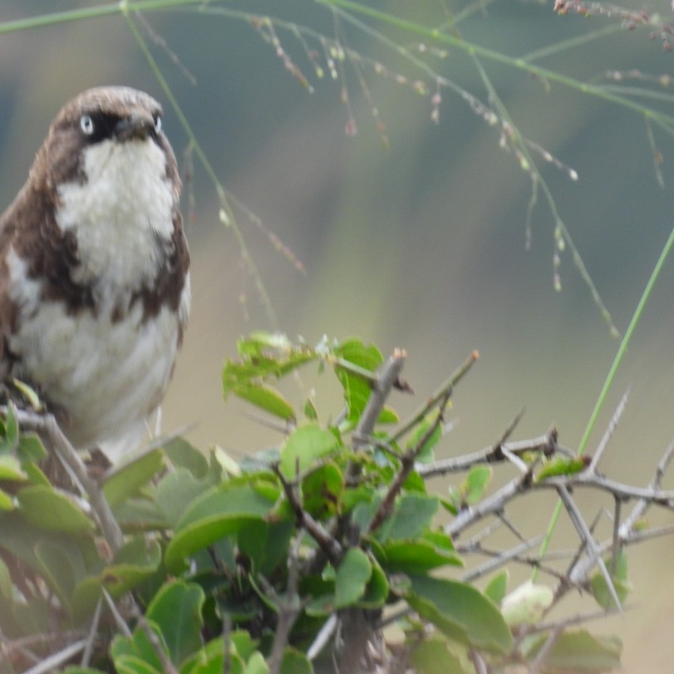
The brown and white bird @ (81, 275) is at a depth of 76 cm.
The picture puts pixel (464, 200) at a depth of 88 cm.
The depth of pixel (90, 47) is 87 cm.
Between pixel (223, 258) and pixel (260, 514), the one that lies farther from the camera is pixel (223, 258).
